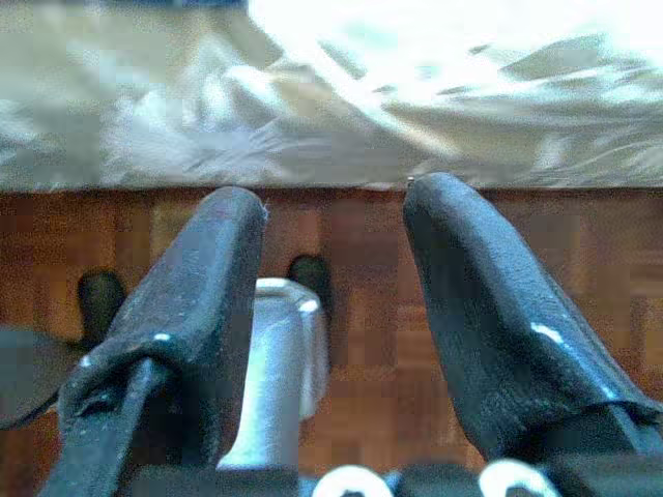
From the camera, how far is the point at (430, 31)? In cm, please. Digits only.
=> 25.3
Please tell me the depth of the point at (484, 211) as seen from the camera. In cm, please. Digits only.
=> 7.5
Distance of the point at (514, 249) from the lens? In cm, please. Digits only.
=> 6.6
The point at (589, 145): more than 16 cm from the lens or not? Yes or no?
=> Yes.
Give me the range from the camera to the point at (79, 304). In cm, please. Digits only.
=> 66.1
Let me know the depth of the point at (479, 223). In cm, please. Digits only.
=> 7.1
